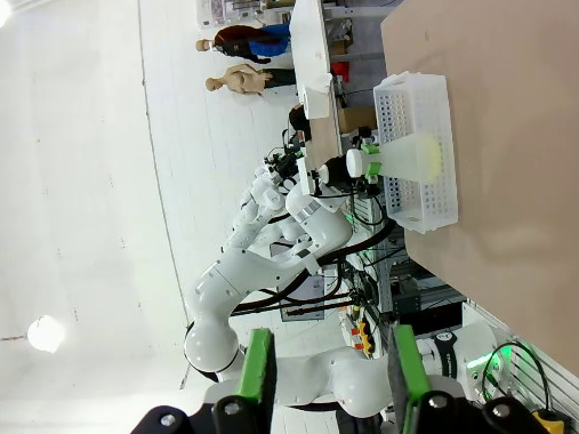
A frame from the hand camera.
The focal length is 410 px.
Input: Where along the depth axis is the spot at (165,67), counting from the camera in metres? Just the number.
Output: 4.48
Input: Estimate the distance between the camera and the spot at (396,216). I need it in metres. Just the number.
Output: 0.86
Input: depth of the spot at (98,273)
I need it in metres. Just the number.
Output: 4.74
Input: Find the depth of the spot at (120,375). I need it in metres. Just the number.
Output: 4.67
